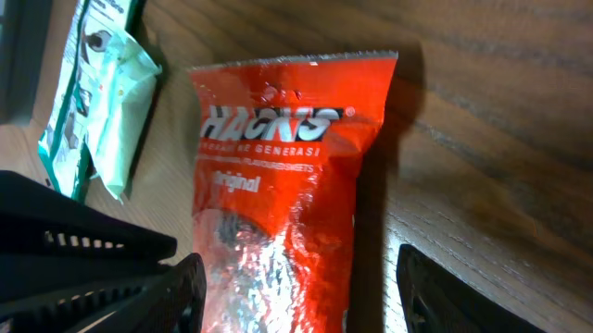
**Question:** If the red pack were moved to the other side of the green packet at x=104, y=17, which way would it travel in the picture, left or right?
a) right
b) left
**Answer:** b

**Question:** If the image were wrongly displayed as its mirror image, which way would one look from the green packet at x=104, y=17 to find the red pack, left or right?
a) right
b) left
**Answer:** b

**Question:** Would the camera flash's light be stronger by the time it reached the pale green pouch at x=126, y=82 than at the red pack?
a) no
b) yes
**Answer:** a

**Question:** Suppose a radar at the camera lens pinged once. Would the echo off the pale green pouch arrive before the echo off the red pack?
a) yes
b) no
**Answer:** b

